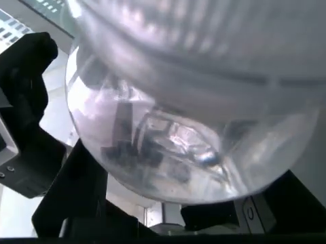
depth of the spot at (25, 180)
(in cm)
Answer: 24.9
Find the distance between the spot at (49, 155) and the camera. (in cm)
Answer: 24.7
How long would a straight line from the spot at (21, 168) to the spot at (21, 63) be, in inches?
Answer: 5.2
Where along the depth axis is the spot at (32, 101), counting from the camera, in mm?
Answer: 196
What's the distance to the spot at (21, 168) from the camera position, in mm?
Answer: 234
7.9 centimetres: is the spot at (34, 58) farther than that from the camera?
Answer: yes
